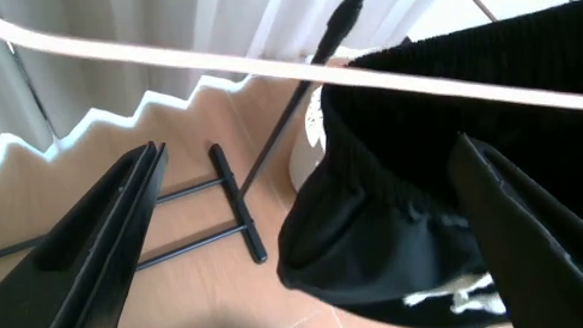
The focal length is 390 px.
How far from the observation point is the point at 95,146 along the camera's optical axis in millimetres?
1138

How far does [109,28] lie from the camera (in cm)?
82.8

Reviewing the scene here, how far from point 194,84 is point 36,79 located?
1.438 ft

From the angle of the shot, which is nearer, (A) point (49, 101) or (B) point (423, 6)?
(A) point (49, 101)

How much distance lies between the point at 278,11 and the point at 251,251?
684mm

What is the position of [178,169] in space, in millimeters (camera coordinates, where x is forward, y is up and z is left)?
(1191, -17, 347)

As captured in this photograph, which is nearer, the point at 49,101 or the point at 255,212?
the point at 49,101

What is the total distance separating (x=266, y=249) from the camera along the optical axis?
117.7cm

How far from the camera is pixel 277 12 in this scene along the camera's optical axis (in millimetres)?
1038

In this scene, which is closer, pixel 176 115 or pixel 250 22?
pixel 250 22

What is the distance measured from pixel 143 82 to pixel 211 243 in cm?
50.6

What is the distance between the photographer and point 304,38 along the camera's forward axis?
121.0cm

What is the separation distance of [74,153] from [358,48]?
1.012 meters

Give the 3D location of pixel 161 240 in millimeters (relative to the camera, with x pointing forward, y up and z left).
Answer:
(1089, -215, 370)

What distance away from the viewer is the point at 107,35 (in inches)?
33.33

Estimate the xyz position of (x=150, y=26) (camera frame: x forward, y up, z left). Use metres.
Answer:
(0.891, 0.316, 0.326)

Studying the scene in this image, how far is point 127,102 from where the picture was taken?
44.60 inches

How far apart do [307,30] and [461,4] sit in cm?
56.0

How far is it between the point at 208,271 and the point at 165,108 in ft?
1.775

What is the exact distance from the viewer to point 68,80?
0.944 m

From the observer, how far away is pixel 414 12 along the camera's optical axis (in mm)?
1292
